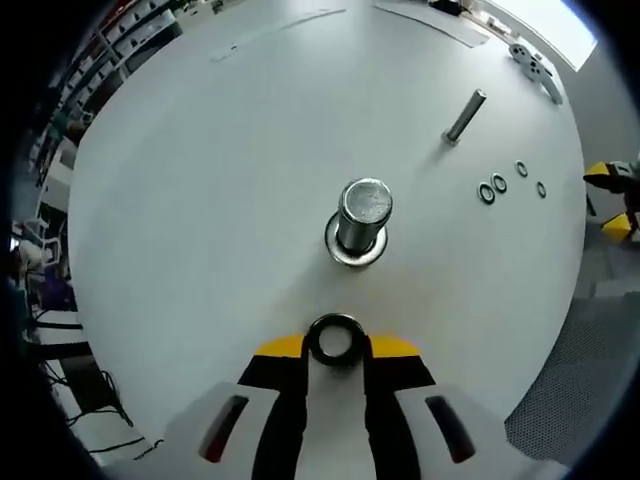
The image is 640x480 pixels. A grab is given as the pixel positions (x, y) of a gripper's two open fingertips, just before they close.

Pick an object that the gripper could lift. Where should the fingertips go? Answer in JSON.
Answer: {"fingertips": [[352, 287], [365, 170]]}

